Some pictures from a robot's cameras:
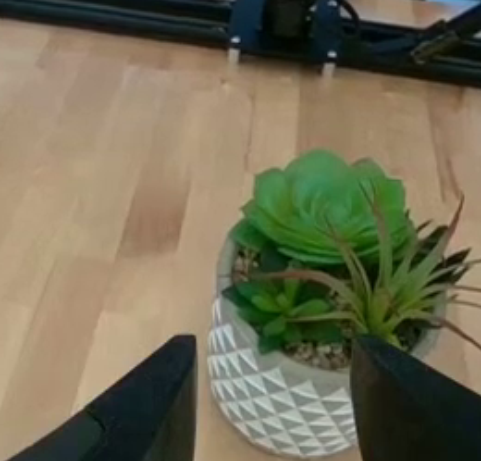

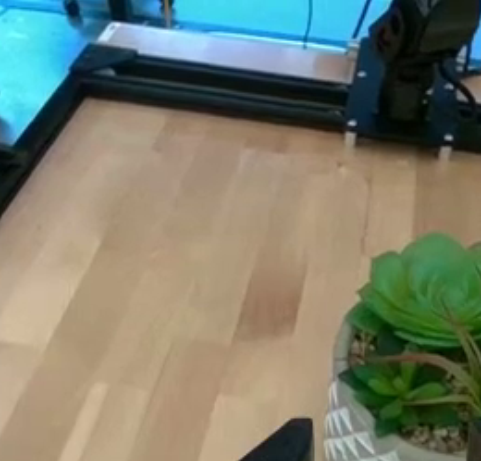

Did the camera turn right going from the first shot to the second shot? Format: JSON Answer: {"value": "no"}
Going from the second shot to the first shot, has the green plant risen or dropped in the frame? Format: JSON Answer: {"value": "risen"}
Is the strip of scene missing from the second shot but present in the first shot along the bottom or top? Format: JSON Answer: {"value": "bottom"}
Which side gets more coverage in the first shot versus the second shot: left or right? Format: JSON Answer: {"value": "right"}
